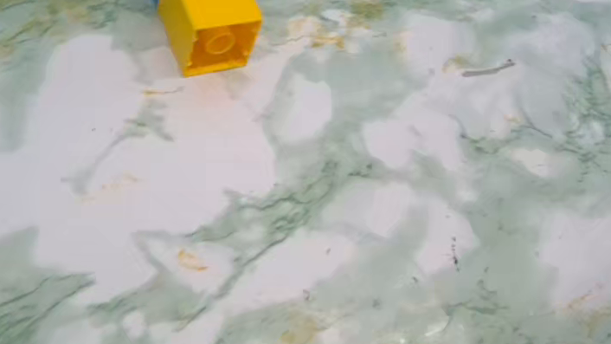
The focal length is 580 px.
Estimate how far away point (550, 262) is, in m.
0.280
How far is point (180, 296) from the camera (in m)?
0.213
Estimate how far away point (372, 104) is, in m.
0.294
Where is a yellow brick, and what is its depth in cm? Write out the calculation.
Pixel: (211, 13)
Endpoints: (163, 20), (254, 1)
Size in pixels = √((254 − 163)² + (20 − 1)²) = 93 px
True size ≈ 4.2 cm
Depth = focal length × true size / size in pixels = 580 × 4.2 / 93 = 26.2 cm
